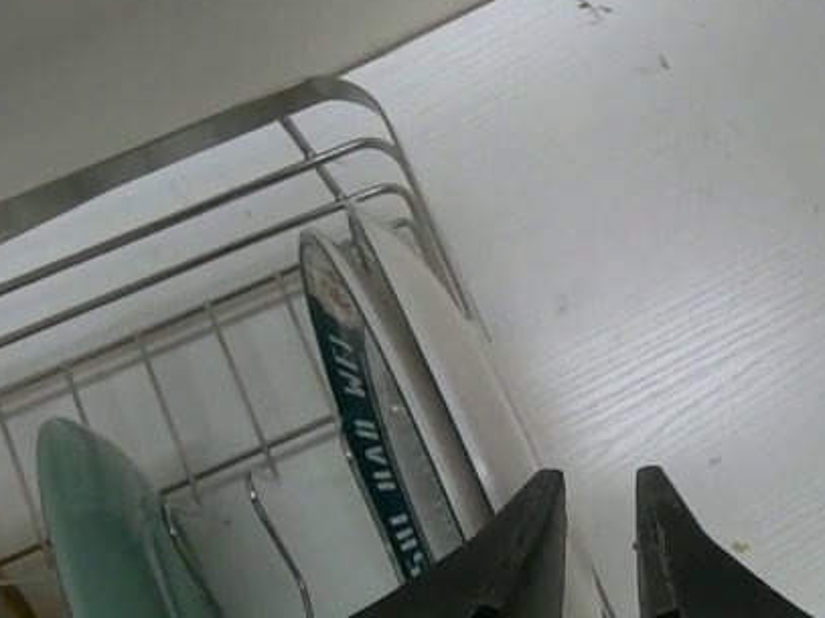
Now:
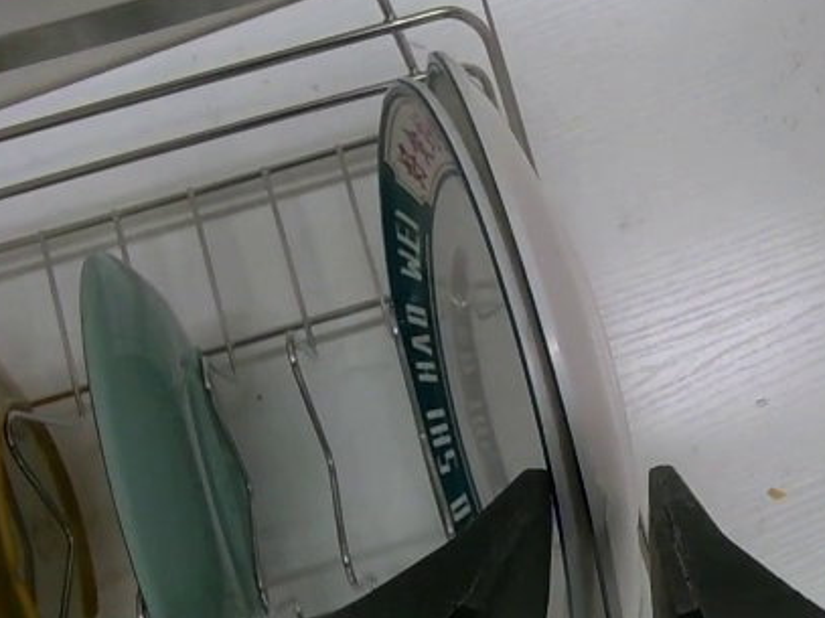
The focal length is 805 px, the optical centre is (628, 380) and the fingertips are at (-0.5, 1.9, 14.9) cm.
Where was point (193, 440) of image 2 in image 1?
[161, 585]
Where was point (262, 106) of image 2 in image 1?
[201, 245]
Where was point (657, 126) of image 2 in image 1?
[582, 211]
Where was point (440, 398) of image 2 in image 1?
[400, 504]
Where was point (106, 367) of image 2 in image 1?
[67, 527]
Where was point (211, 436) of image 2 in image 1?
[180, 576]
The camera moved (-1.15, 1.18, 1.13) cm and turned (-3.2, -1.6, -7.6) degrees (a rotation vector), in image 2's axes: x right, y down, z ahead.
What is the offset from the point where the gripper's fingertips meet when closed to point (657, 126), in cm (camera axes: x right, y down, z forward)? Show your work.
Same point in image 1: (582, 211)
Lens distortion: small
Corrected for the turn = (582, 211) rotated by (3.2, 1.6, 7.6) degrees = (630, 161)
Disparity in y = 161 - 126 = 35 px
Pixels from centre = 161 - 380 = -219 px
Depth = (focal length * move down - pixels from centre * move ahead) / disparity = (805 * 1.18 - (-219) * 1.13) / 35 = (949.9 - (-247.47)) / 35 = 1197.37 / 35 = 34.2 cm
Right of the camera = (x - centre x) * depth / focal length = (657 - 628) * 34.2 / 805 = 1.2 cm
Down from the camera = (y - centre y) * depth / focal length = (126 - 380) * 34.2 / 805 = -10.8 cm
Offset = (right, down, depth) - fingertips = (1.2, -10.8, 34.2) - (-0.5, 1.9, 14.9) = (1.7, -12.7, 19.3) cm
Would the fingertips close on that exact spot? no
